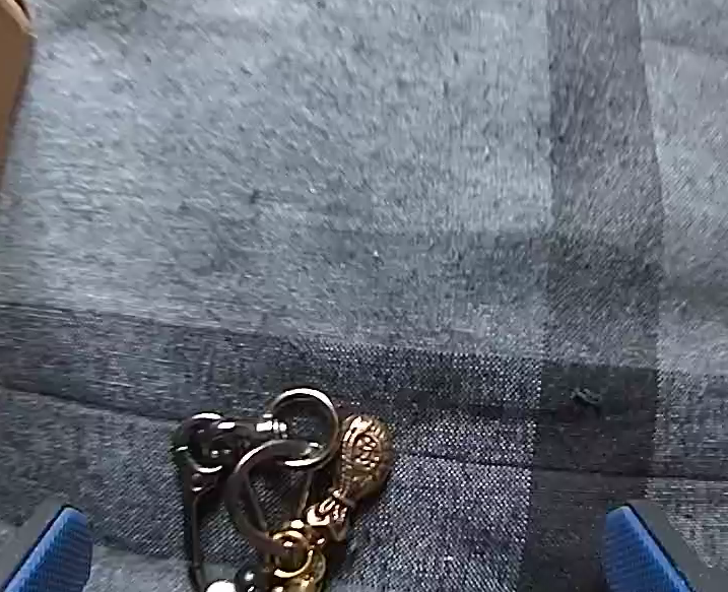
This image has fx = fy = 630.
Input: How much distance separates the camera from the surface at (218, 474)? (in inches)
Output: 5.0 inches
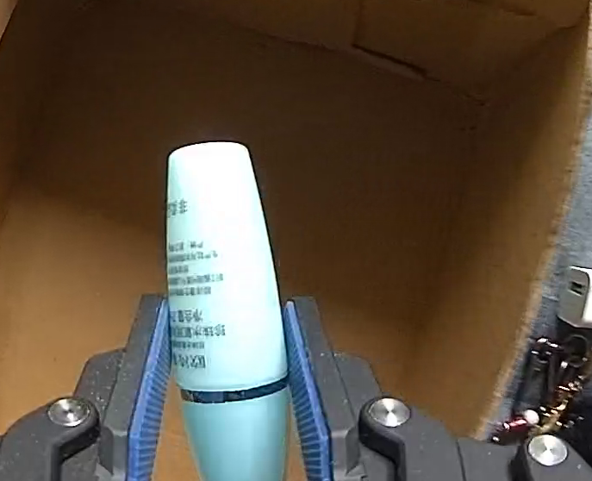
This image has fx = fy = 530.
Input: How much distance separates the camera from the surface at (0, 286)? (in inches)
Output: 9.7 inches
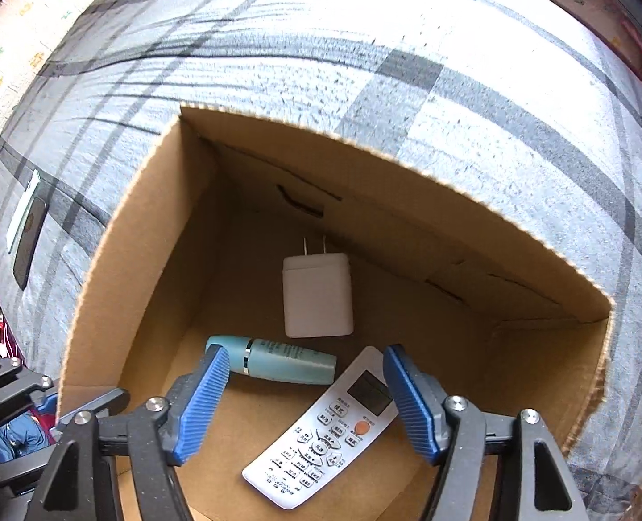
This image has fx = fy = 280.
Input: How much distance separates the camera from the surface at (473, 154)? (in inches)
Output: 7.6 inches
